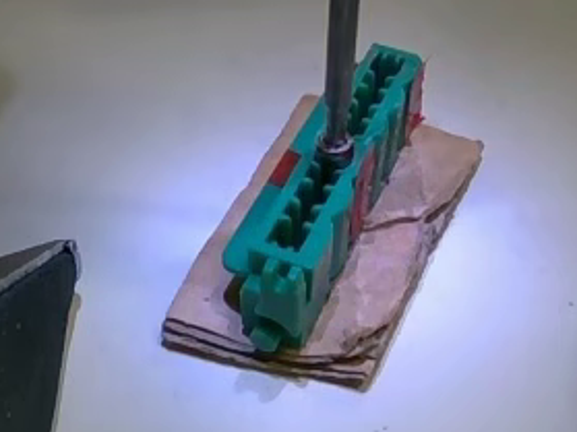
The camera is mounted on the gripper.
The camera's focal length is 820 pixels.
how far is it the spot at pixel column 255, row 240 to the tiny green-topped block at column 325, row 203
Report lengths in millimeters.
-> 11 millimeters
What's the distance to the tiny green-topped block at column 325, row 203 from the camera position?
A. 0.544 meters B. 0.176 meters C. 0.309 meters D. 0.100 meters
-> D.
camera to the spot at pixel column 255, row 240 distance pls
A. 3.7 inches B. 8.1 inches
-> A.
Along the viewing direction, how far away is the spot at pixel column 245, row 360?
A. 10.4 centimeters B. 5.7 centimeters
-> A.
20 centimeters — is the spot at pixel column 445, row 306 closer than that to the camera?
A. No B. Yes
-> B.
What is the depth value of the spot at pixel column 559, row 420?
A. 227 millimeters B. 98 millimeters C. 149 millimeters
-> B.
